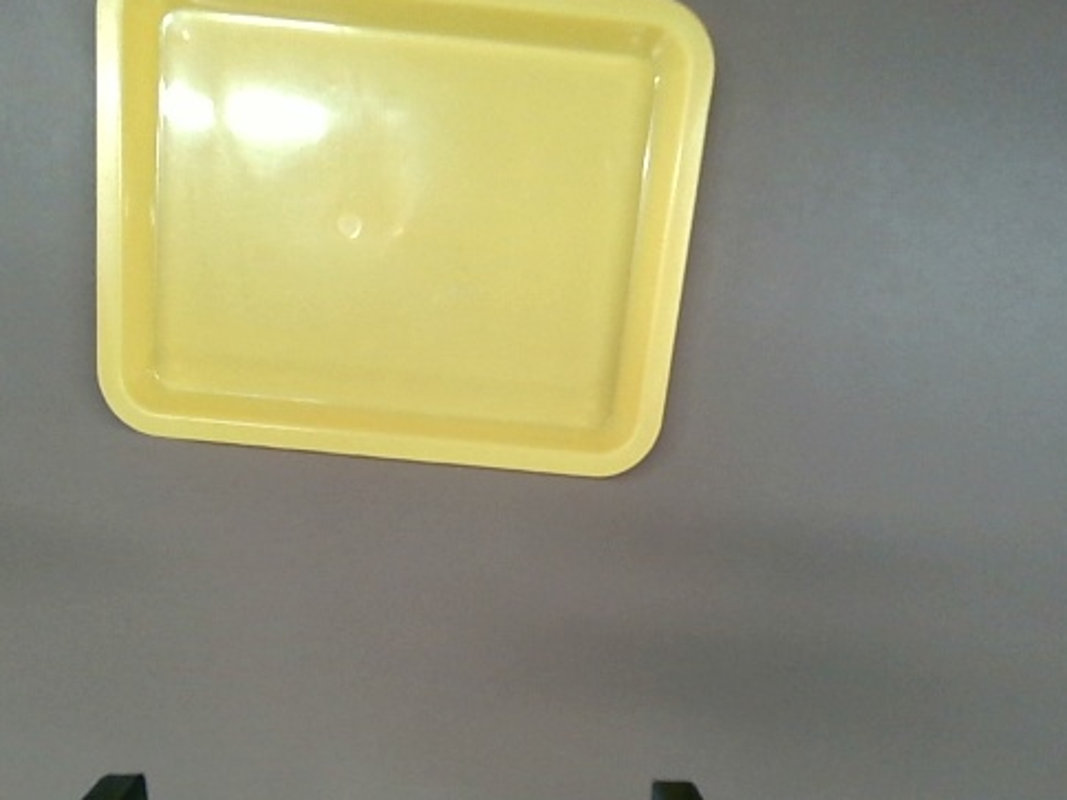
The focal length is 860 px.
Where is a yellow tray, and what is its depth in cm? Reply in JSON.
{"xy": [397, 188], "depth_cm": 49.9}
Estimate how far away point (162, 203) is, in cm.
50.0
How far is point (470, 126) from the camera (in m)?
0.491
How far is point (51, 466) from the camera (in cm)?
53.9
